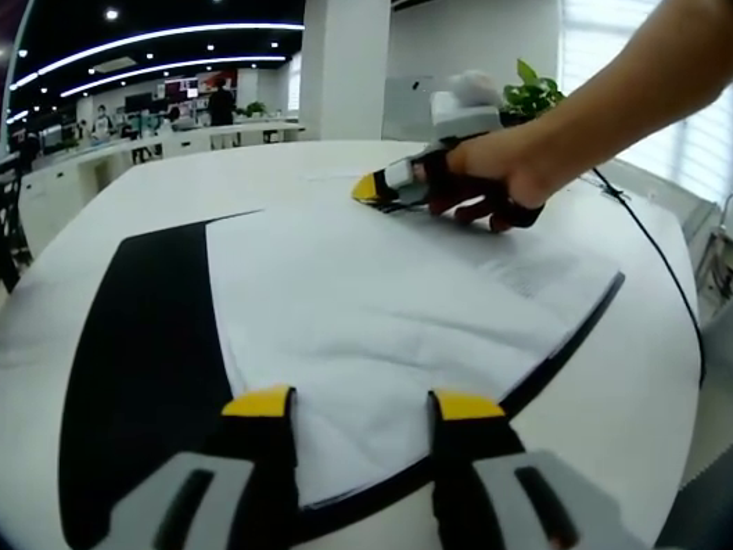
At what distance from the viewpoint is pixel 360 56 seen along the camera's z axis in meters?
2.285

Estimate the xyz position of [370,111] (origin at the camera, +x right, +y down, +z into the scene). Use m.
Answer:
(0.049, -1.694, 2.688)

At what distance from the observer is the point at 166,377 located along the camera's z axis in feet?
0.392

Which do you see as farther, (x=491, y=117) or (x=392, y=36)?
(x=392, y=36)

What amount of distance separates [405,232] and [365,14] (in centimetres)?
308.9

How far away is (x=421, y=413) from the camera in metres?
0.116

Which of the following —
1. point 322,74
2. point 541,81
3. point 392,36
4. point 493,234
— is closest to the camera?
point 493,234

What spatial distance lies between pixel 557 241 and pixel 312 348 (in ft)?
0.949

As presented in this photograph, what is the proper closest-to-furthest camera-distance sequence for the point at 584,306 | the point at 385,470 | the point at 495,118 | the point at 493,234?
the point at 385,470 < the point at 584,306 < the point at 495,118 < the point at 493,234

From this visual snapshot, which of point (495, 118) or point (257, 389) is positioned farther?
point (495, 118)

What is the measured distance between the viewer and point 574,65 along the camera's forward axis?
1467 mm

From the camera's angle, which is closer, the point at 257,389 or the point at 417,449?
the point at 417,449

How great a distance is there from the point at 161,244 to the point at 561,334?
35.0 centimetres

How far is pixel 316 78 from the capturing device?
2.318 metres

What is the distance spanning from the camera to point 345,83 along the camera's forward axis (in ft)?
7.812

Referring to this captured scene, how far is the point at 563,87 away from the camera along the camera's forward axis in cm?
165.1

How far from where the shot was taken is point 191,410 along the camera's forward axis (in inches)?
4.22

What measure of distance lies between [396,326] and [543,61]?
2.873 meters

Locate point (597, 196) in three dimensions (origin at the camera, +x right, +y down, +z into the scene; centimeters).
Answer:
(74.3, -23.7, 68.7)

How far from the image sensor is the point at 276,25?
3.398m

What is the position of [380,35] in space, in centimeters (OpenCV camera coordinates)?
(15.7, -244.2, 223.3)

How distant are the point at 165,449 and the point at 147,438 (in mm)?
12

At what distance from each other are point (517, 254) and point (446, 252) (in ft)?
0.238
